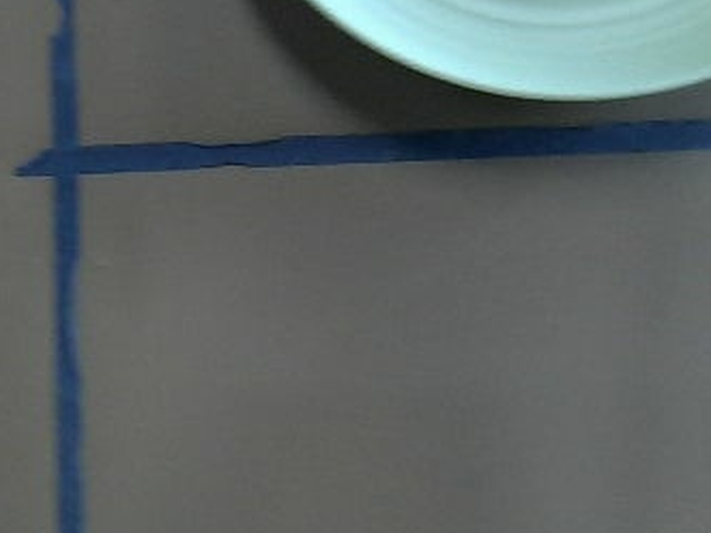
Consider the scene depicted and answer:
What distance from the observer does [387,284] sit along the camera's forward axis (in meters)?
0.338

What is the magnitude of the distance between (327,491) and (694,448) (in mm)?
118

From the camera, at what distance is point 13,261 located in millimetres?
345

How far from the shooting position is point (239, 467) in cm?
33.8

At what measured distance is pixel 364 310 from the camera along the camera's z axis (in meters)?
0.338

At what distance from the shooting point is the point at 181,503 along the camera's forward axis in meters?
0.339

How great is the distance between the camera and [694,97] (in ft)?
1.099

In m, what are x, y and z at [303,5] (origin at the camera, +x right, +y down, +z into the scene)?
(-0.018, -0.090, 0.343)

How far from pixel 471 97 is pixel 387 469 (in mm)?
127

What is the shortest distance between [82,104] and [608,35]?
17.8cm

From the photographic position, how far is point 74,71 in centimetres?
34.6

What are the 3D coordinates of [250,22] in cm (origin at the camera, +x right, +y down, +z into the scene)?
(-3.7, -8.5, 34.4)

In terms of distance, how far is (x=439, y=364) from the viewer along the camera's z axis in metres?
0.336

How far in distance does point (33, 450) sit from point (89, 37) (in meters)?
0.149

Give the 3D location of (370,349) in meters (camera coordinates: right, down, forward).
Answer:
(0.005, 0.028, 0.338)

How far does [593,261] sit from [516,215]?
0.029m

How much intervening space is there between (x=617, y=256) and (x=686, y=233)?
0.022m

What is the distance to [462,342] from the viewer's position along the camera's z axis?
1.103ft
